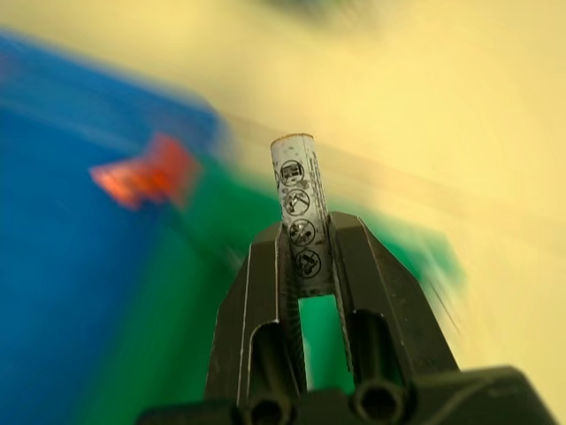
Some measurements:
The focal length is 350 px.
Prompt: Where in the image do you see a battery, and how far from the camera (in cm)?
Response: (298, 200), 10.0cm

